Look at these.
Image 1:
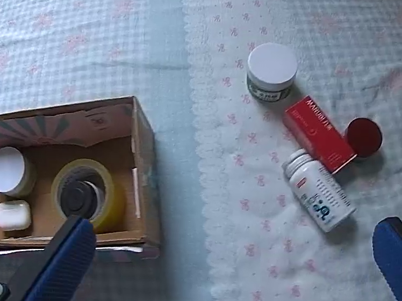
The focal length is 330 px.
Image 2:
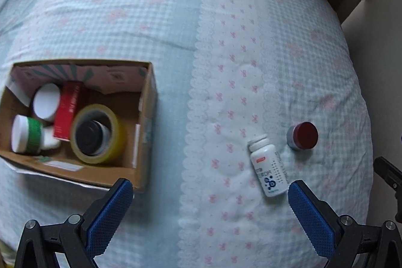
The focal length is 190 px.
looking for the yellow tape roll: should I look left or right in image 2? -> left
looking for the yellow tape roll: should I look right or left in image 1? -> left
